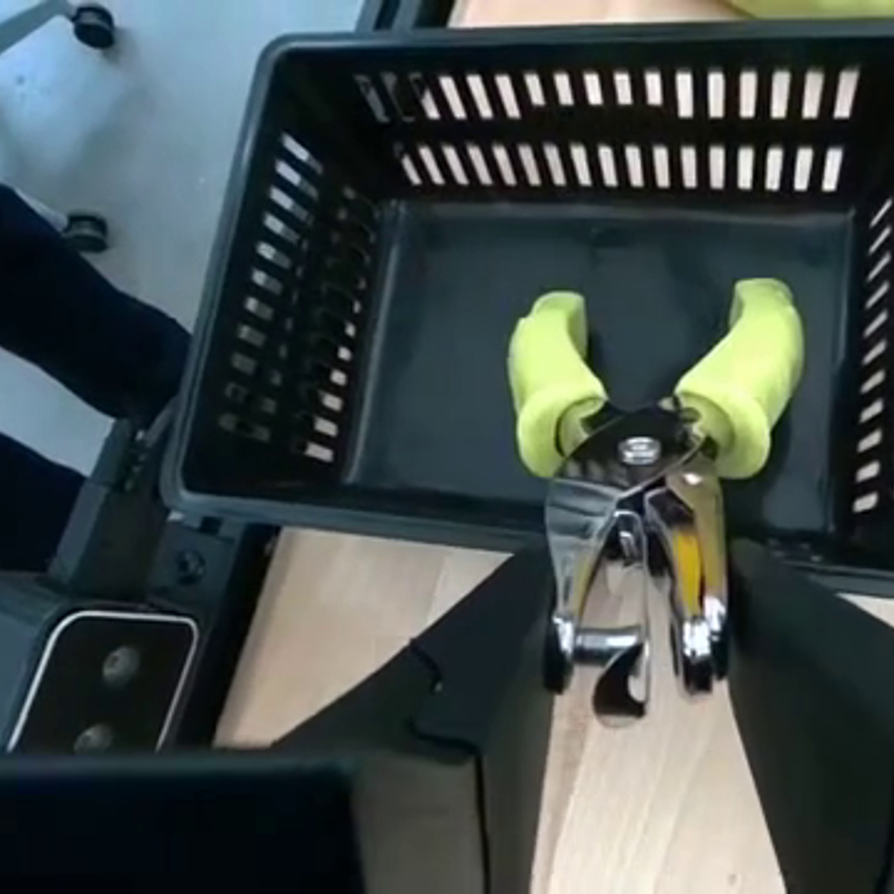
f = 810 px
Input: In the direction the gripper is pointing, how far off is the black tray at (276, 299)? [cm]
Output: 9.5 cm
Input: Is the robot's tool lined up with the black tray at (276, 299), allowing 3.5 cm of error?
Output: No
